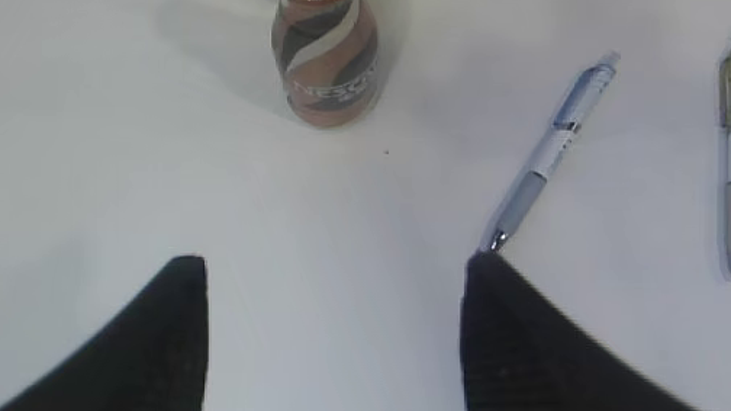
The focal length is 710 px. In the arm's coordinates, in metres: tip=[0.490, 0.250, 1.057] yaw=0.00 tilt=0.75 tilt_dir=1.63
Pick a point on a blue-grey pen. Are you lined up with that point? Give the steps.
Blue-grey pen: pixel (595, 79)
Where the gripper would land, going straight down: (353, 375)
Gap right in the image ≈ 0.145 m
Gap up in the image ≈ 0.168 m
Image right, in the arm's axes = (cos(yaw), sin(yaw)) = (cos(0.00), sin(0.00)) = (1.000, 0.000)
Image up, in the arm's axes = (-sin(yaw), cos(yaw)) = (0.000, 1.000)
Move = gap right × image right + gap up × image up = 0.145 × (1.000, 0.000) + 0.168 × (0.000, 1.000) = (0.145, 0.168) m
Goal = tip + move = (0.490, 0.250) + (0.145, 0.168) = (0.635, 0.418) m
Length of the move = √(0.145² + 0.168²) = 0.222 m
Lined up (within 0.02 m)? 0.222 ≥ 0.02, so no
